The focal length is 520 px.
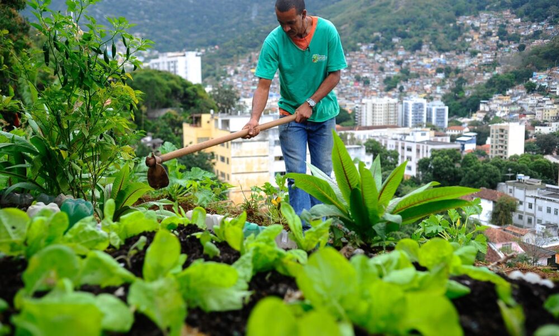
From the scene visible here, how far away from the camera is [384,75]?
5175 cm

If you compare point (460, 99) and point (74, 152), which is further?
point (460, 99)

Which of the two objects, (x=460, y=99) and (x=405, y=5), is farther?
(x=405, y=5)

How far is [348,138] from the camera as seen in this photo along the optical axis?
35688 mm

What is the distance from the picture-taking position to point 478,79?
26.3 meters

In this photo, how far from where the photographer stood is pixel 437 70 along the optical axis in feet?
132

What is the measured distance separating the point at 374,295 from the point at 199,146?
61.7 inches

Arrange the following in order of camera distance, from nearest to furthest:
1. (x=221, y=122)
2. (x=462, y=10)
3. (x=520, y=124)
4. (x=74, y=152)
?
(x=74, y=152), (x=520, y=124), (x=221, y=122), (x=462, y=10)

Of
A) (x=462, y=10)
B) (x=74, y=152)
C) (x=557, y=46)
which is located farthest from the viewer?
(x=462, y=10)

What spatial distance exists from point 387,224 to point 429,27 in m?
48.1

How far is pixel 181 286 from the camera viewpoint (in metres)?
0.97

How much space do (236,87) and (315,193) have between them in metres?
56.8

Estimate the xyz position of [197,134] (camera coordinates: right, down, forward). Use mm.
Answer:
(-4869, -2011, 31203)

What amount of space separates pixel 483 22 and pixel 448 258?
34.4 meters

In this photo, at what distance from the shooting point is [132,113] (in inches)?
97.4

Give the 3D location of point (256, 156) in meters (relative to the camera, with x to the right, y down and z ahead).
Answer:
(-1.07, -0.53, 24.23)

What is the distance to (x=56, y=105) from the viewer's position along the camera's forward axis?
7.41 feet

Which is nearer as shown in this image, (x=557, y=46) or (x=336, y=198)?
(x=336, y=198)

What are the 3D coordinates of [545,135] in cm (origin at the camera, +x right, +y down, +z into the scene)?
(607, -75, 1198)

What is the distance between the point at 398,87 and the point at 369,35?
18.9 feet

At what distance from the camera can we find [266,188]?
3168mm

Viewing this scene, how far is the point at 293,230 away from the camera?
4.45ft

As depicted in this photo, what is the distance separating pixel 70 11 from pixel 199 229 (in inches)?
52.9
